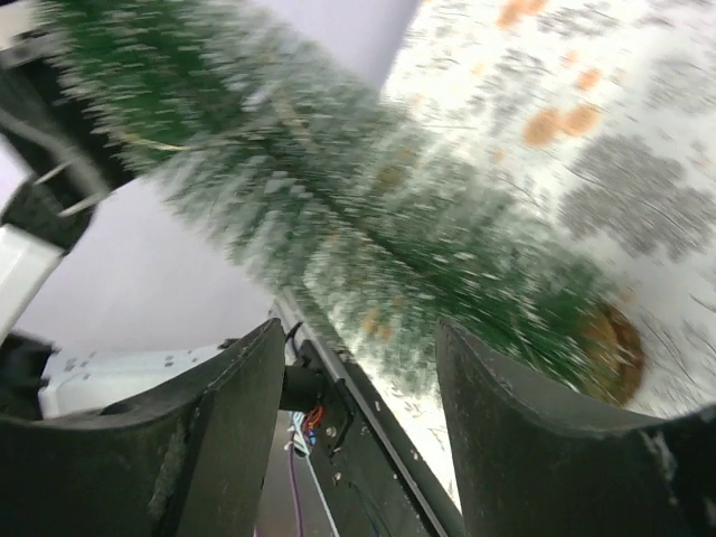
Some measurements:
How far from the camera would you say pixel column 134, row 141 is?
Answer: 17.0 centimetres
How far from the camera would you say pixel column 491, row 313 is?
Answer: 21.6 centimetres
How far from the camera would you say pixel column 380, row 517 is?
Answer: 46.2 centimetres
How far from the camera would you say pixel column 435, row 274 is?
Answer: 20.8 centimetres
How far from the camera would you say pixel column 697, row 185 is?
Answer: 28.9 centimetres
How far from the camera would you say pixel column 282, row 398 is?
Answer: 58.7 centimetres
